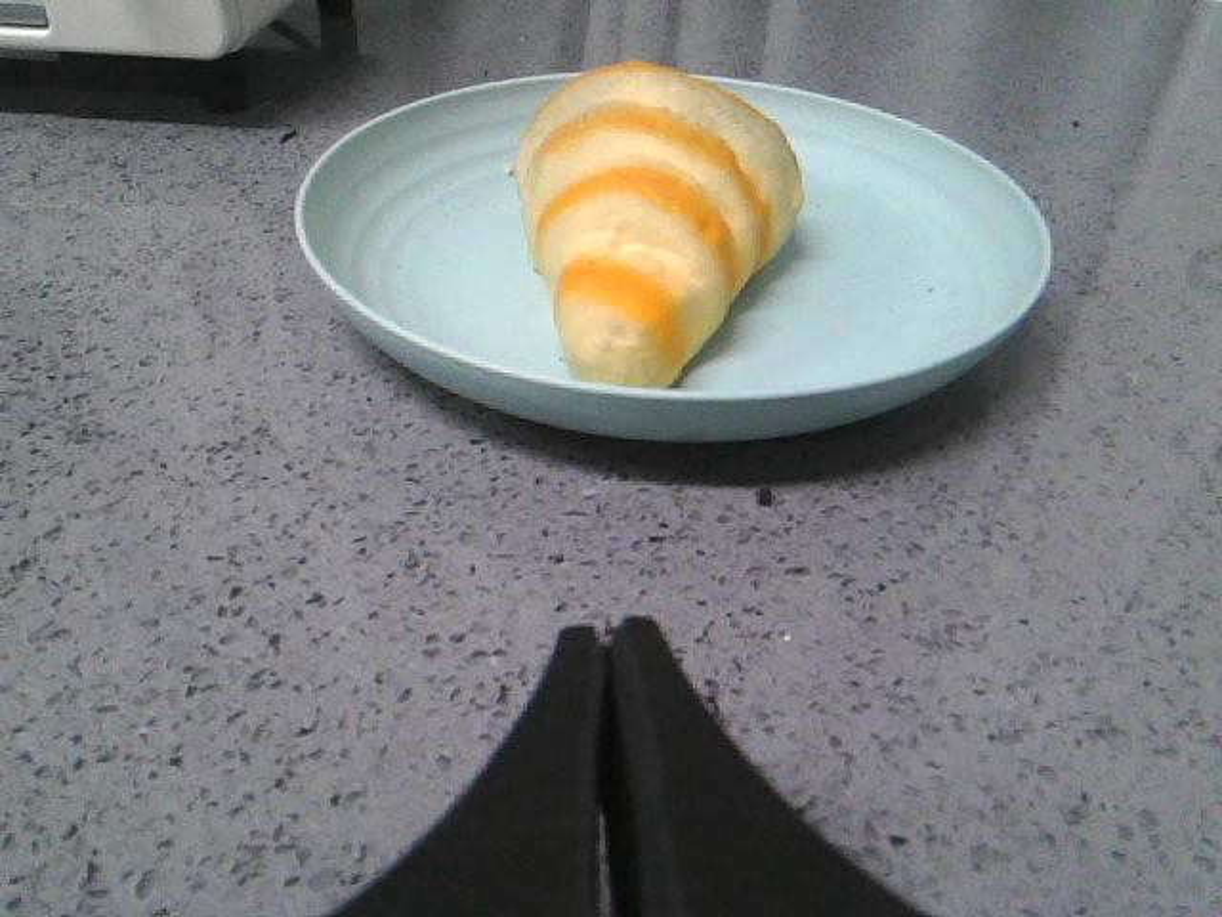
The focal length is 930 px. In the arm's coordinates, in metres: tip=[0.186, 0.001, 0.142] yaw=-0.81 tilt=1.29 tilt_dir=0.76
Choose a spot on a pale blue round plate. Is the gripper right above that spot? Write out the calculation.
Pale blue round plate: pixel (917, 268)
Where the gripper would land: (629, 853)
Offset right in the image ≈ 0.092 m
Offset up in the image ≈ 0.178 m
Image right, in the arm's axes = (cos(yaw), sin(yaw)) = (cos(-0.81), sin(-0.81)) = (0.689, -0.724)
Image up, in the arm's axes = (-sin(yaw), cos(yaw)) = (0.724, 0.689)
Move = offset right × image right + offset up × image up = 0.092 × (0.689, -0.724) + 0.178 × (0.724, 0.689) = (0.192, 0.056) m
Target = tip + move = (0.186, 0.001) + (0.192, 0.056) = (0.378, 0.057) m
Length of the move = √(0.192² + 0.056²) = 0.200 m
Lined up (within 0.02 m)? 0.200 ≥ 0.02, so no
